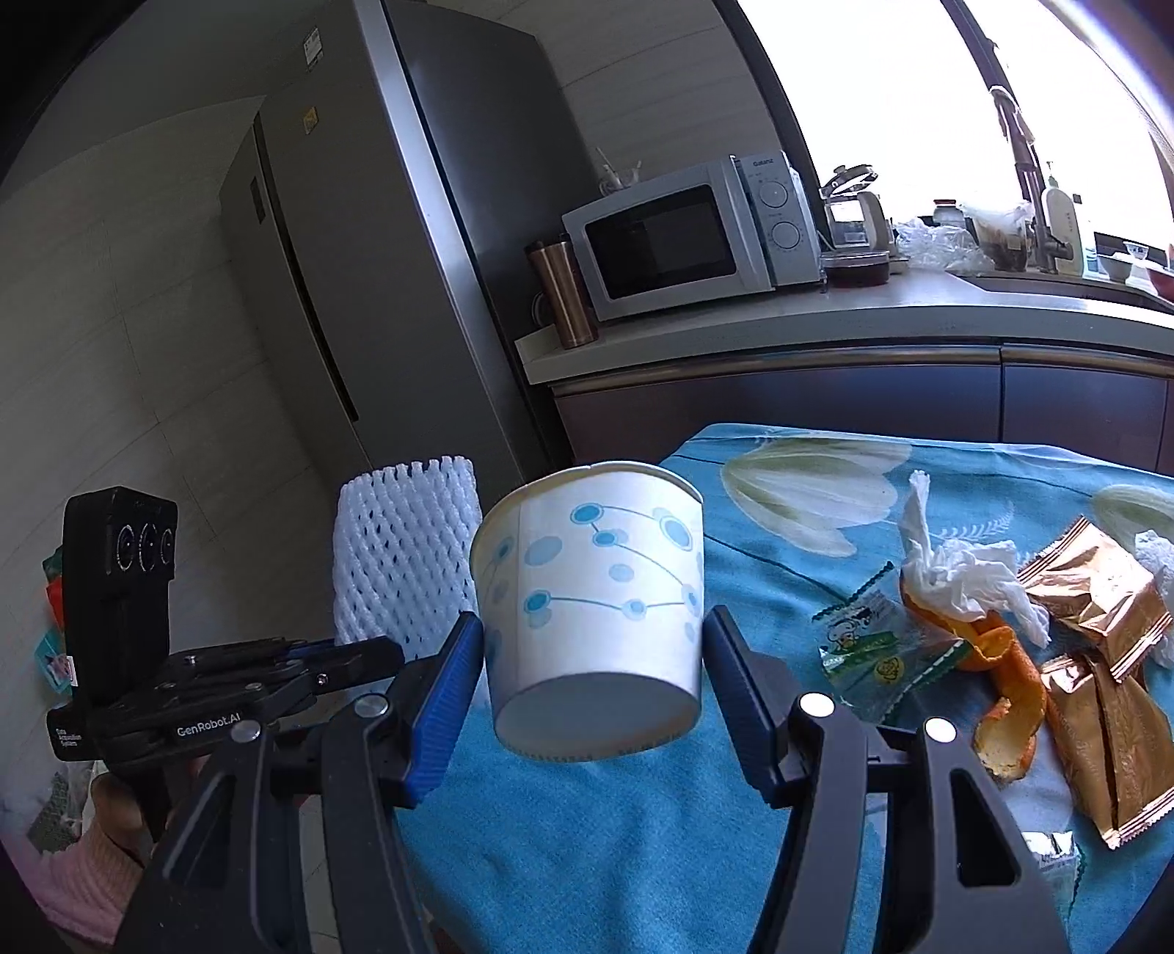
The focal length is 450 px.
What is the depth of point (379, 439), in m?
0.981
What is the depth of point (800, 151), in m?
0.767
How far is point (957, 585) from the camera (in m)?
0.148
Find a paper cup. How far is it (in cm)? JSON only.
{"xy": [590, 594], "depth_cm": 10.3}
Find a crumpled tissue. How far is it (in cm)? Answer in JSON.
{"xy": [962, 580], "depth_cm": 14.9}
